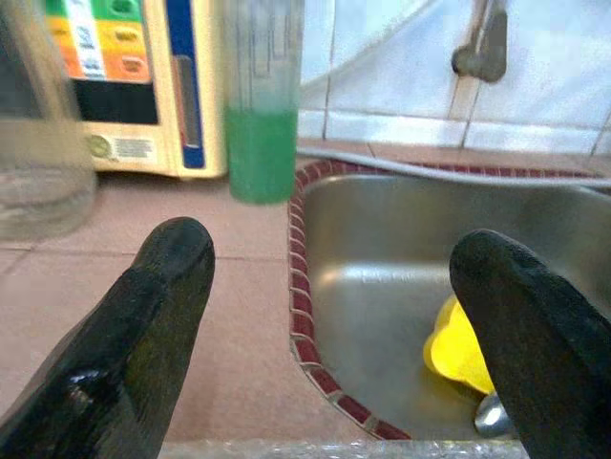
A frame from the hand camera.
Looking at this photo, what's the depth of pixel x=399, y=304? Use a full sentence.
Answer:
Seen from the camera, pixel x=399, y=304 lies at a depth of 46.1 centimeters.
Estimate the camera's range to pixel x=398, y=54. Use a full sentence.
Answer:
The estimated depth of pixel x=398, y=54 from the camera is 45.0 centimeters.
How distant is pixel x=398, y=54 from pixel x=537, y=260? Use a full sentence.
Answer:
The straight-line distance between pixel x=537, y=260 and pixel x=398, y=54 is 43.0 centimeters.
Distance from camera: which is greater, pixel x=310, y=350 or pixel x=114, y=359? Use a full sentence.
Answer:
Of pixel x=310, y=350 and pixel x=114, y=359, the one with the larger depth is pixel x=310, y=350.
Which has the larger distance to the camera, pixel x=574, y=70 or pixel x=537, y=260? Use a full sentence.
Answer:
Of pixel x=574, y=70 and pixel x=537, y=260, the more distant from the viewpoint is pixel x=574, y=70.
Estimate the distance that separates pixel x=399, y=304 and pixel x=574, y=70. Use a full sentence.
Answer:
The distance from pixel x=399, y=304 to pixel x=574, y=70 is 36.5 centimeters.
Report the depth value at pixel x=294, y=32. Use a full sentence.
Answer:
Pixel x=294, y=32 lies at roughly 27.9 centimeters from the camera.
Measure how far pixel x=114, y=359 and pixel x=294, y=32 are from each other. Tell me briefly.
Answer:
Straight-line distance, pixel x=114, y=359 to pixel x=294, y=32: 27.5 centimeters.
